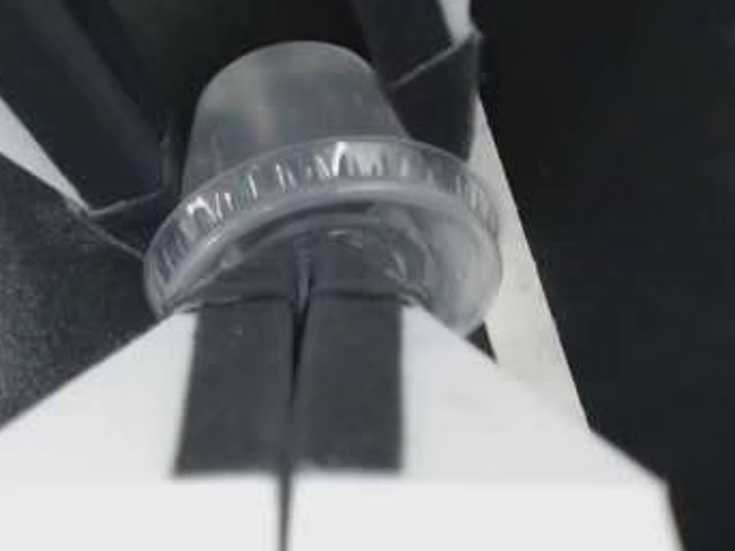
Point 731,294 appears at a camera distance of 18.6 centimetres.
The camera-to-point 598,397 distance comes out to 18.7 centimetres.
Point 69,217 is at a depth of 21.7 centimetres.
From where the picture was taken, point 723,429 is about 18.2 centimetres away.
